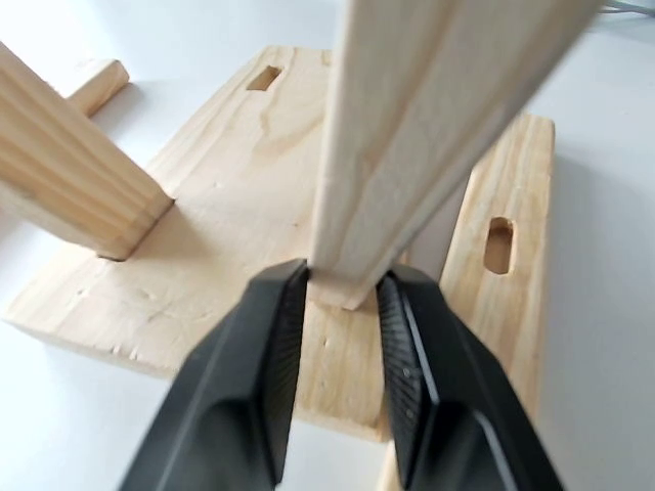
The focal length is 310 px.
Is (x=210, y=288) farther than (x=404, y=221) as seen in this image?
Yes

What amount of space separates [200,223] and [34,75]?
7.0 centimetres

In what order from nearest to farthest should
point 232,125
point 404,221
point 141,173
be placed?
point 404,221 → point 141,173 → point 232,125

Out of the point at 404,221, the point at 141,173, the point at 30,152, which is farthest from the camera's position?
the point at 141,173

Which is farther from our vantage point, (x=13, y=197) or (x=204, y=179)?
(x=204, y=179)

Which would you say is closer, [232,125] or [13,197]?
[13,197]

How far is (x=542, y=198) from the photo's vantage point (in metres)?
0.146

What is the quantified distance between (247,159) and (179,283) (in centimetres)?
7.3

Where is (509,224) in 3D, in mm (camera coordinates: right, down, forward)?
(80, -16, 143)

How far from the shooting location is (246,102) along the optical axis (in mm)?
190

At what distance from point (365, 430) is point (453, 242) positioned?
8.4cm

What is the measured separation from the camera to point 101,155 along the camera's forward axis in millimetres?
119

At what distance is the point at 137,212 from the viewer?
0.435ft

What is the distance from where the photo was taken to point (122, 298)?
121mm

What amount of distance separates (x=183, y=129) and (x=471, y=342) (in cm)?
18.3

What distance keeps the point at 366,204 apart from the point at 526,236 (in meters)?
0.108

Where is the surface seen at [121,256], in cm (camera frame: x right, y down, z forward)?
(-8.8, -0.1, 12.9)

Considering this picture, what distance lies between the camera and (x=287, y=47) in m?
0.224

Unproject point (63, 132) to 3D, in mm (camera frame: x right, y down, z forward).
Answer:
(-95, -44, 109)

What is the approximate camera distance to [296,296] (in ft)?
0.251

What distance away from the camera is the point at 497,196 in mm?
149

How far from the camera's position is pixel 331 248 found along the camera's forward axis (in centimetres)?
7.5
